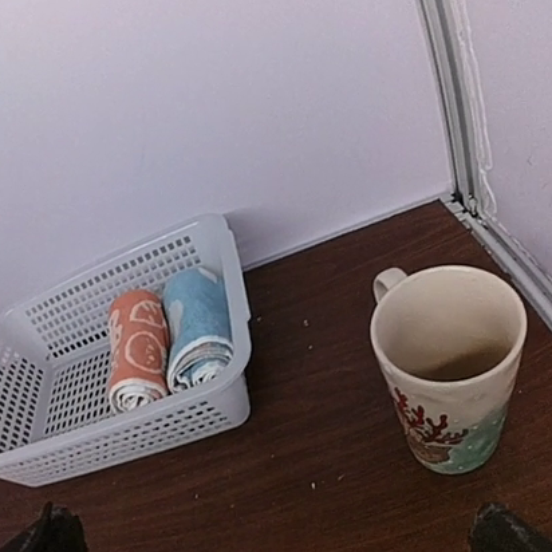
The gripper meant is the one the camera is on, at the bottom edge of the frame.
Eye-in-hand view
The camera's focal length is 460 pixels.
1. Should you shift left or right to be lined up with the towel near 194,294? Answer in a sentence.
Horizontally, the towel near 194,294 is offset from the gripper to the left.
2. In the direction the gripper is pointing, how far off is the towel near 194,294? Answer in a sentence.
Only counting the approach direction, the towel near 194,294 is forward of the fingertip plane by 0.367 metres.
